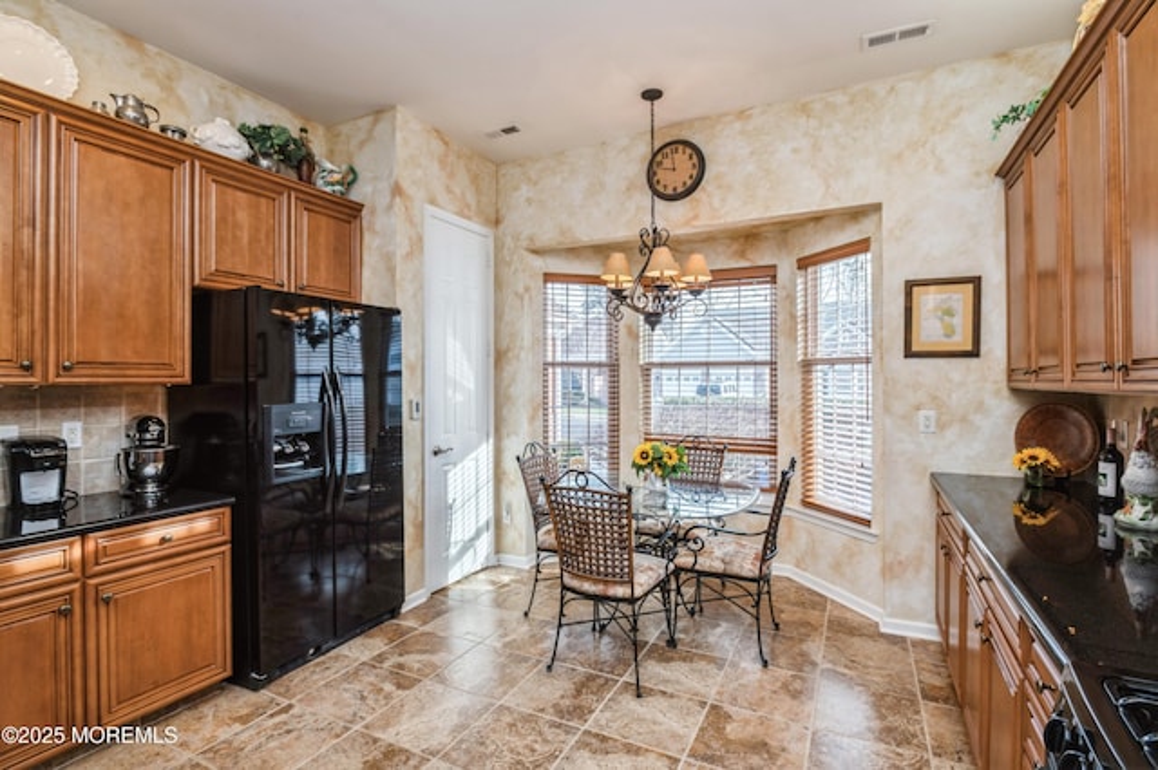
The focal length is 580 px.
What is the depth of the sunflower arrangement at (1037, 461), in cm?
265.8
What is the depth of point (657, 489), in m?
3.35
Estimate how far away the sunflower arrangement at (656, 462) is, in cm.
330.5
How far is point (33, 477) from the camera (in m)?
2.38
